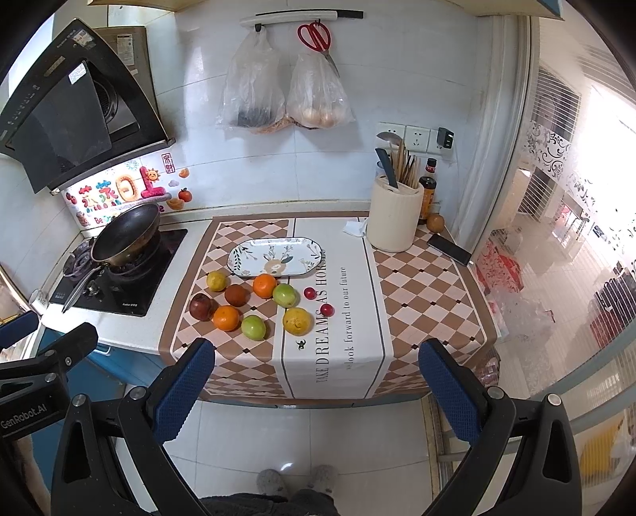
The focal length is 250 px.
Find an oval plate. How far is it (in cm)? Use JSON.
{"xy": [277, 257], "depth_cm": 72.5}
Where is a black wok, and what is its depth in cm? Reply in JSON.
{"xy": [122, 241], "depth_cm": 71.4}
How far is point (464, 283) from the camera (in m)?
0.637
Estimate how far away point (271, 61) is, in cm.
45.3
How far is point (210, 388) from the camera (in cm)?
65.4
